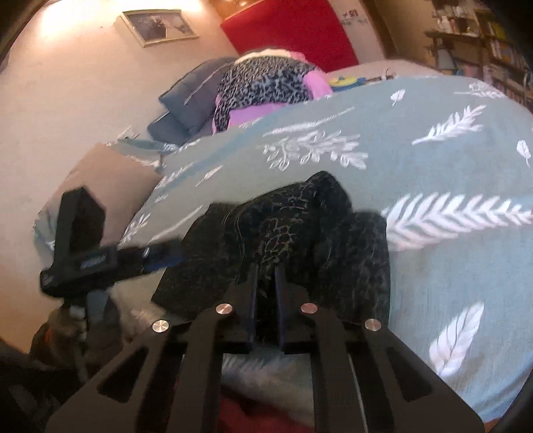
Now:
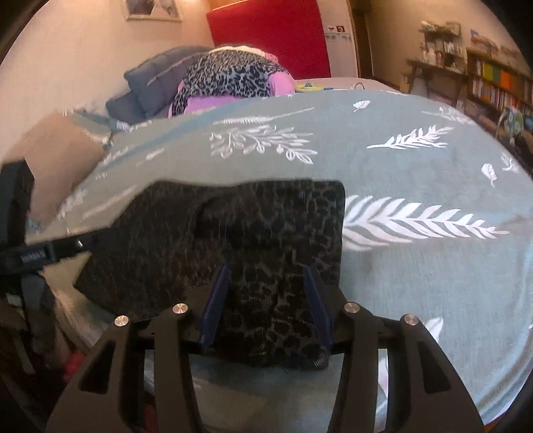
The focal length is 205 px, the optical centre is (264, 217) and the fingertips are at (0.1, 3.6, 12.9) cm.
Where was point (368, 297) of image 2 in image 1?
[423, 291]
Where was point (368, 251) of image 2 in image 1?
[421, 248]
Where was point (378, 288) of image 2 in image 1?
[430, 282]
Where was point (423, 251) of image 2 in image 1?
[468, 244]
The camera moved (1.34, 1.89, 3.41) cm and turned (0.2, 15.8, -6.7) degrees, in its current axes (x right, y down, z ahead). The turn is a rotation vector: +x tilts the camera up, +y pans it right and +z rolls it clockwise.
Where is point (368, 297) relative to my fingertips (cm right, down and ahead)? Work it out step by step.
Same point in image 1: (423, 291)
Lens distortion: too large to triangulate
Estimated depth ≈ 14.3 cm
Right of the camera ≈ 8.6 cm
Down from the camera ≈ 6.5 cm
From the fingertips = (right, down, depth) − fingertips = (8.6, 6.5, 14.3) − (0.1, 3.6, 12.9) = (8.5, 2.9, 1.4) cm
Would closing now pinch that exact spot? no
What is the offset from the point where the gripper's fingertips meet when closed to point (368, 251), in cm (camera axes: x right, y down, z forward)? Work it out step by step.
Same point in image 1: (421, 248)
Lens distortion: too large to triangulate
Estimated depth ≈ 18.1 cm
Right of the camera ≈ 10.2 cm
Down from the camera ≈ 3.4 cm
From the fingertips = (right, down, depth) − fingertips = (10.2, 3.4, 18.1) − (0.1, 3.6, 12.9) = (10.1, -0.2, 5.2) cm
Would closing now pinch that exact spot? no
